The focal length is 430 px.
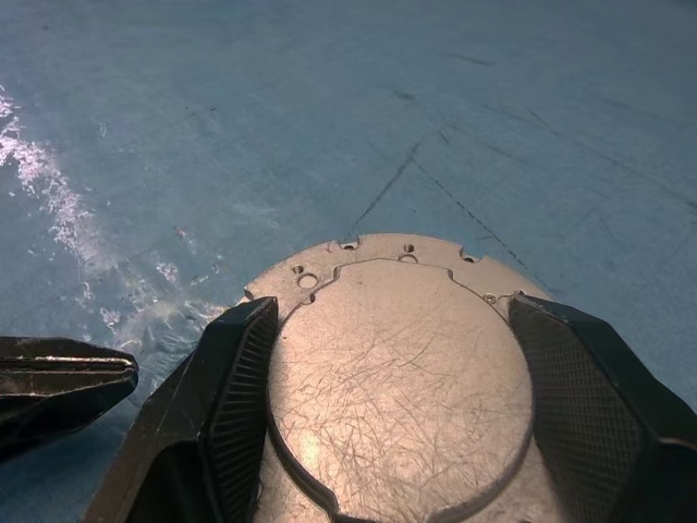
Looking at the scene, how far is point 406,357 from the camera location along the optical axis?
9.2 centimetres

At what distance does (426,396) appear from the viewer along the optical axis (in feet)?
0.282

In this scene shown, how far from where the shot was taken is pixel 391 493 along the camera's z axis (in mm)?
74

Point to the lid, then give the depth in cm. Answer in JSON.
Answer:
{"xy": [398, 371], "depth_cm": 9.0}

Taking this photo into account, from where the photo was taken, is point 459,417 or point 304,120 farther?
point 304,120

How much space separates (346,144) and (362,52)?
0.316ft

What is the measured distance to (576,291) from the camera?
15.9 cm

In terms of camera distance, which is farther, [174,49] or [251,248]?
[174,49]

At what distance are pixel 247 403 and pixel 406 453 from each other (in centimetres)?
3.0

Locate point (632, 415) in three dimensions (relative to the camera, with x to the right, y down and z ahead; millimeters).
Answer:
(42, 22, 62)

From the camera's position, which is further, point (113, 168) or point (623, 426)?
point (113, 168)

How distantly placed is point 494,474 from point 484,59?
266 millimetres

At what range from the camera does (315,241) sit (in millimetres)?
174

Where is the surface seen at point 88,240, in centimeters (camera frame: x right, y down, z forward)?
(-10.3, -0.9, 17.1)

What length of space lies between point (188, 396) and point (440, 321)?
56 mm

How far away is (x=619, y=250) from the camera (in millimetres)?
173

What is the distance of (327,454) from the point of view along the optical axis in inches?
3.09

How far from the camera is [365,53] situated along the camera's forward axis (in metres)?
0.273
